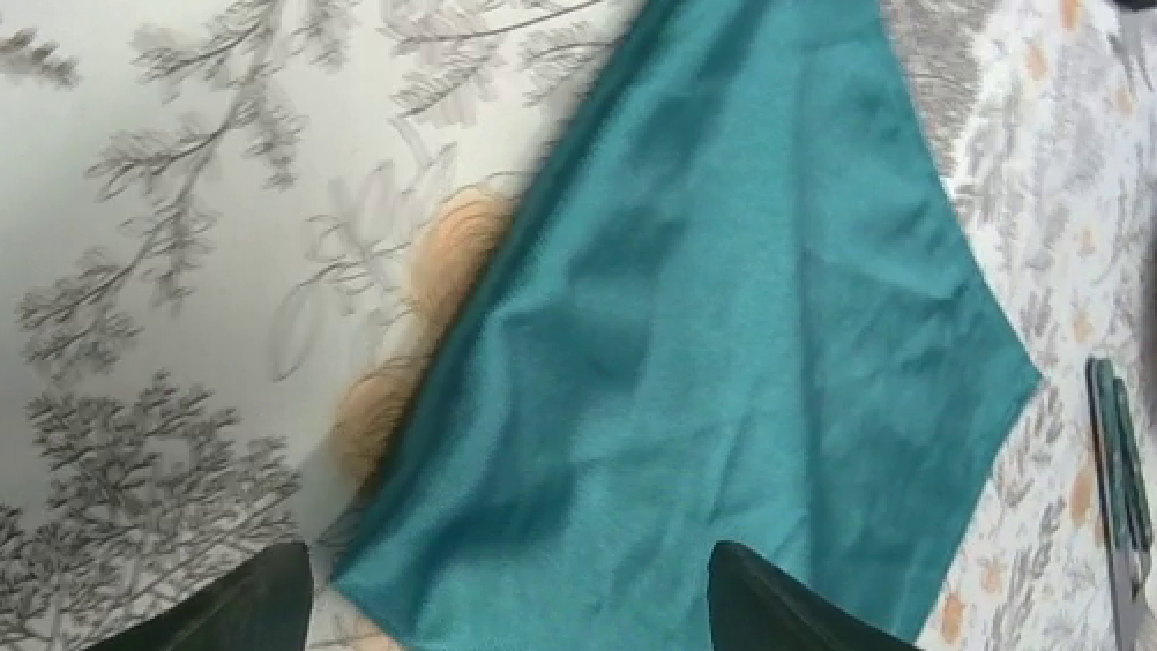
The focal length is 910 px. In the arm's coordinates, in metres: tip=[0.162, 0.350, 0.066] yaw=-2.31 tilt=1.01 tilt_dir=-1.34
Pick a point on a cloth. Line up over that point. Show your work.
Cloth: pixel (730, 331)
Where the gripper would land: (358, 523)
Offset right in the picture ≈ 0.119 m
Offset up in the picture ≈ 0.041 m
Picture right, in the arm's axes = (cos(yaw), sin(yaw)) = (cos(-2.31), sin(-2.31)) = (-0.674, -0.739)
Picture up, in the arm's axes = (-sin(yaw), cos(yaw)) = (0.739, -0.674)
Move = offset right * picture right + offset up * picture up = 0.119 * (-0.674, -0.739) + 0.041 * (0.739, -0.674) = (-0.050, -0.116) m
New position = tip + move = (0.162, 0.350) + (-0.050, -0.116) = (0.112, 0.234) m
Distance to move = sqrt((-0.050)^2 + (-0.116)^2) = 0.126 m
Lined up before moving (within 0.02 m)? 0.126 >= 0.02, so no
